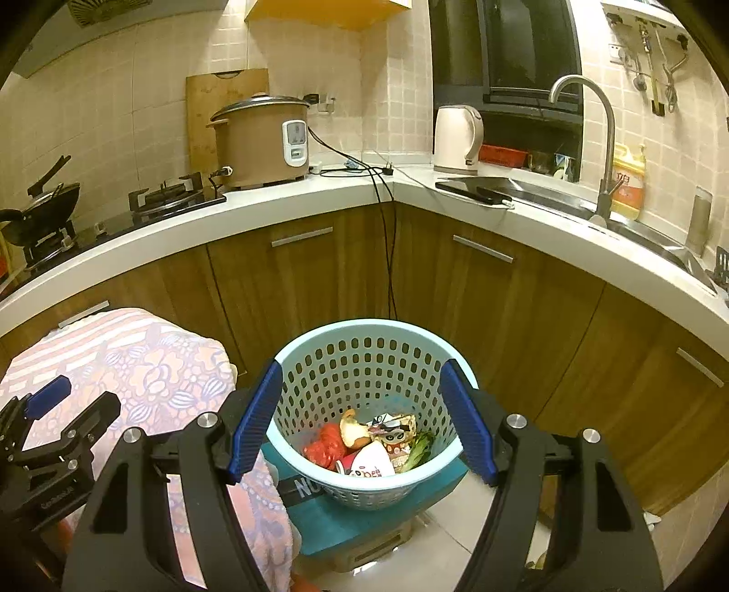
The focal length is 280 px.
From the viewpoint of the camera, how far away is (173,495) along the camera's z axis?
0.15 meters

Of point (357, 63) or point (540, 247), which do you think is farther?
point (357, 63)

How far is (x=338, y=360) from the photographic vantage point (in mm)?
448

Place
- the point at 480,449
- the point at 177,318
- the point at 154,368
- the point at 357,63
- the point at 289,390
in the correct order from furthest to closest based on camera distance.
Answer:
1. the point at 357,63
2. the point at 177,318
3. the point at 289,390
4. the point at 154,368
5. the point at 480,449

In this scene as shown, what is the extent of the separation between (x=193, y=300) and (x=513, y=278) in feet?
2.04

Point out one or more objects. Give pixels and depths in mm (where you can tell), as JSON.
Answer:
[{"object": "black cord", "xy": [387, 255]}, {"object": "basket", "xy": [365, 337], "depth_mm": 442}, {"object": "teal box", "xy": [346, 519], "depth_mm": 365}]

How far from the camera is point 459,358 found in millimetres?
364

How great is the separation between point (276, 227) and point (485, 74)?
1.07 meters

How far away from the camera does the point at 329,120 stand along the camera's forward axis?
1022 millimetres

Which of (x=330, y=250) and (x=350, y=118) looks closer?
(x=330, y=250)

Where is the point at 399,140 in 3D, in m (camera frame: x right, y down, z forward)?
(0.153, -0.654, 1.053)

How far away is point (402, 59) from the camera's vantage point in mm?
862

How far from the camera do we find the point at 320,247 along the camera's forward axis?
617 millimetres

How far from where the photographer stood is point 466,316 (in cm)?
60.5

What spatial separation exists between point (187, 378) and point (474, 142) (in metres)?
0.92

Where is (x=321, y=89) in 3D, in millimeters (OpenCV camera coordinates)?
(-175, -865, 932)

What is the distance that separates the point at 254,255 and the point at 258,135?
303mm

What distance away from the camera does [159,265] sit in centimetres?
41.4
